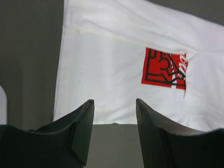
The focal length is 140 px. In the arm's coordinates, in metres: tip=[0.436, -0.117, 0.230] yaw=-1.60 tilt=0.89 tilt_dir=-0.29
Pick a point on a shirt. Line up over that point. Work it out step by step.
Shirt: pixel (105, 70)
Going straight down, the gripper lands at: (90, 90)
Gap right in the image ≈ 0.037 m
Gap up in the image ≈ 0.052 m
Image right, in the arm's axes = (cos(yaw), sin(yaw)) = (cos(-1.60), sin(-1.60)) = (-0.029, -1.000)
Image up, in the arm's axes = (-sin(yaw), cos(yaw)) = (1.000, -0.029)
Move = gap right × image right + gap up × image up = 0.037 × (-0.029, -1.000) + 0.052 × (1.000, -0.029) = (0.051, -0.039) m
Target = tip + move = (0.436, -0.117) + (0.051, -0.039) = (0.487, -0.156) m
Distance to move = √(0.051² + (-0.039)²) = 0.064 m
Lined up before moving (within 0.02 m)? 0.064 ≥ 0.02, so no
